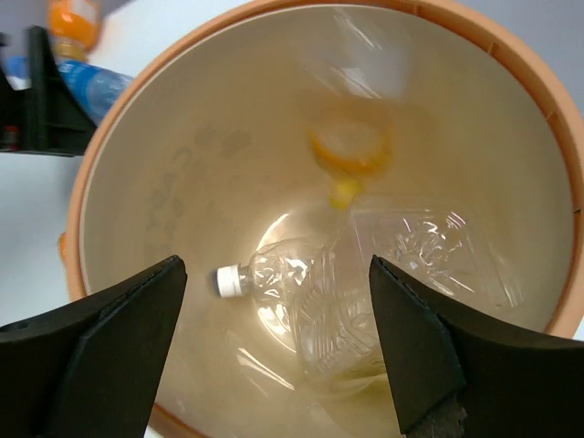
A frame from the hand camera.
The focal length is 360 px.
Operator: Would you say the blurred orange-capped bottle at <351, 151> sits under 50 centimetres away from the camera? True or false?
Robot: true
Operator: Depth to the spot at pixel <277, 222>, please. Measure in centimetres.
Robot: 38.6 centimetres
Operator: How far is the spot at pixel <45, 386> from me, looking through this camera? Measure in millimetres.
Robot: 65 millimetres
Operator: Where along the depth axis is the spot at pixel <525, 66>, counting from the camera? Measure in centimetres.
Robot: 16.2 centimetres
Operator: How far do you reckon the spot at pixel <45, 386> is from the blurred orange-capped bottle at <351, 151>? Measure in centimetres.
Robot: 27.6 centimetres
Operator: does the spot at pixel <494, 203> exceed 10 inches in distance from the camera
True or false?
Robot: false
